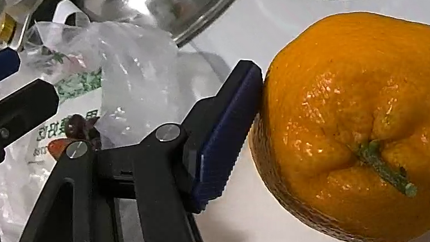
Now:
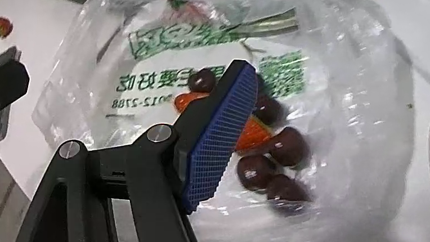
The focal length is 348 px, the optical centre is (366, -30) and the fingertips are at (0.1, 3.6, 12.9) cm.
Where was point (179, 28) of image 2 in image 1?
[71, 78]
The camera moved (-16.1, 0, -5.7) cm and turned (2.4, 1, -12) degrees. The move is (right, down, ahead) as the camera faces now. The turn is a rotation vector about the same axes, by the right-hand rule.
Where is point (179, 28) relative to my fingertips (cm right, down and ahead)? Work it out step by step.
Same point in image 1: (71, 78)
Lens distortion: too large to triangulate
Depth ≈ 31.3 cm
Right of the camera ≈ -18.9 cm
Down from the camera ≈ 5.9 cm
From the fingertips = (right, down, depth) - fingertips = (-18.9, 5.9, 31.3) - (0.1, 3.6, 12.9) = (-19.0, 2.3, 18.4) cm
Is that point where the fingertips would close? no
